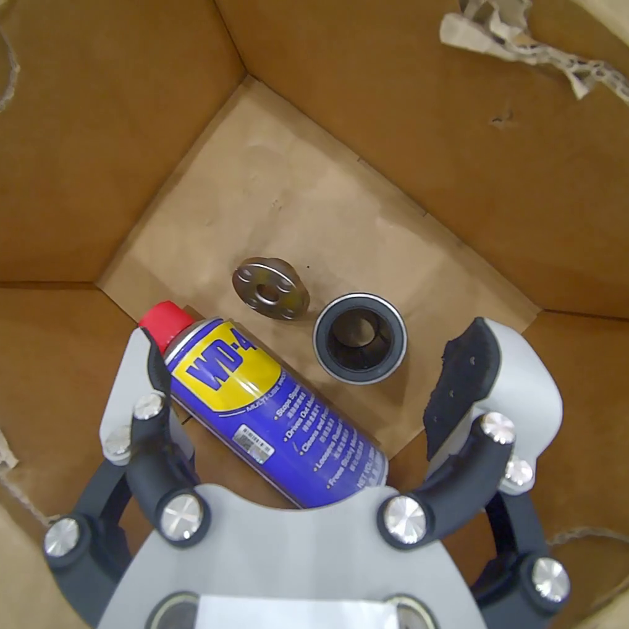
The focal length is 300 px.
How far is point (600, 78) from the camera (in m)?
0.07
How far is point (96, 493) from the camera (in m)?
0.07
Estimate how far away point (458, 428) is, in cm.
7.9
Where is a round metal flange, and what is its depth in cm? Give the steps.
Location: (272, 288)
Endpoints: (241, 263), (306, 313)
Size in the image = sqrt((306 - 241)**2 + (313 - 263)**2) = 82 px
Actual size ~ 5.7 cm
Distance = focal length * actual size / size in the image = 300 * 5.7 / 82 = 20.9 cm
